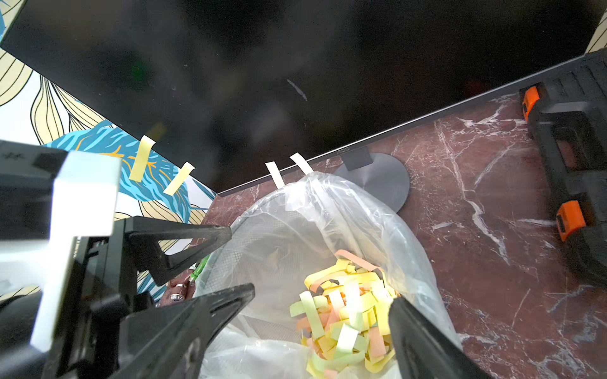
est. distance point (501, 311) to point (150, 256) (centimeters): 45
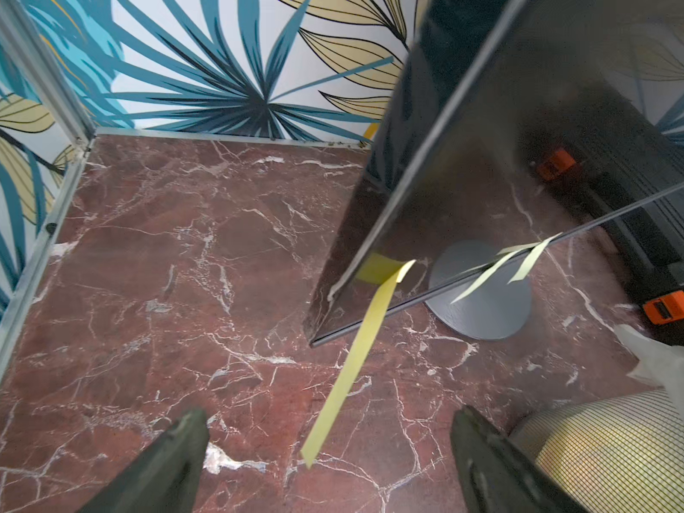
est. distance point (623, 306) to point (224, 353) (centimeters): 65
